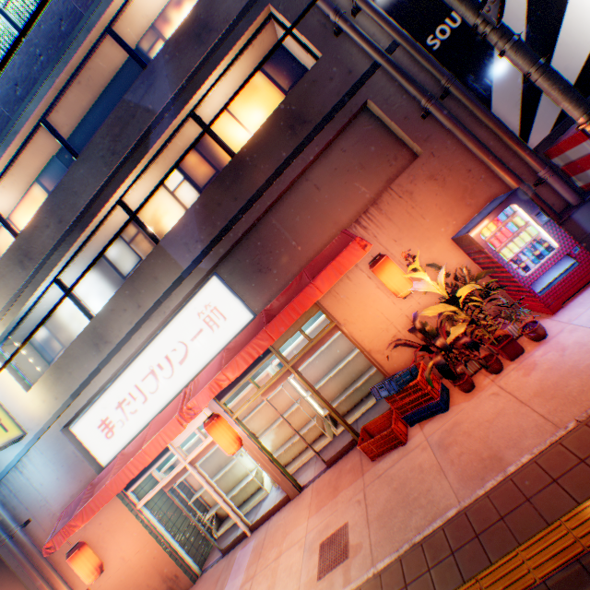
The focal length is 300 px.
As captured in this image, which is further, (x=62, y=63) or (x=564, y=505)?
(x=62, y=63)

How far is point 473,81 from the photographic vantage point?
18.8ft

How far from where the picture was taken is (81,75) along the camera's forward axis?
7.54 metres

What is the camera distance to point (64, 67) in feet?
23.7

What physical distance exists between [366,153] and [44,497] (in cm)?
1239

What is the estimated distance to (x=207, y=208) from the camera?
6.92m

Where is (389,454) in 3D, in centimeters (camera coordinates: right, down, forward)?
(182, 307, 567)

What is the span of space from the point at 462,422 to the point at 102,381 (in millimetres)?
8256

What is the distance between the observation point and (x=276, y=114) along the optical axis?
6.54 m

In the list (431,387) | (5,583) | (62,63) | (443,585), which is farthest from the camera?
(5,583)

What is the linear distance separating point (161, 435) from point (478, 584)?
5.89 meters

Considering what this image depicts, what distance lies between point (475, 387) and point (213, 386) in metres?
5.02

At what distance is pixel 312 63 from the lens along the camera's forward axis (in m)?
6.87

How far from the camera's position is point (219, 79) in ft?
22.5

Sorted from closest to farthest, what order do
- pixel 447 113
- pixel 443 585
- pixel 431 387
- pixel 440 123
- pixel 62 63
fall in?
1. pixel 443 585
2. pixel 431 387
3. pixel 447 113
4. pixel 440 123
5. pixel 62 63

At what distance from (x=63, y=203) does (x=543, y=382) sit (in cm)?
1062

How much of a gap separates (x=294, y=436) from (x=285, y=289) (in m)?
4.82

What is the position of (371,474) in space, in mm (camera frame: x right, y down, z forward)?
(1452, 3424, 5633)

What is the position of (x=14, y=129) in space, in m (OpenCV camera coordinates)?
(-7.19, -4.24, 7.55)

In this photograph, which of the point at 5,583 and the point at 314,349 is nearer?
the point at 314,349

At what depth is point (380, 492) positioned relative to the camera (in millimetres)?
5031

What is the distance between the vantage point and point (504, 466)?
12.1 feet
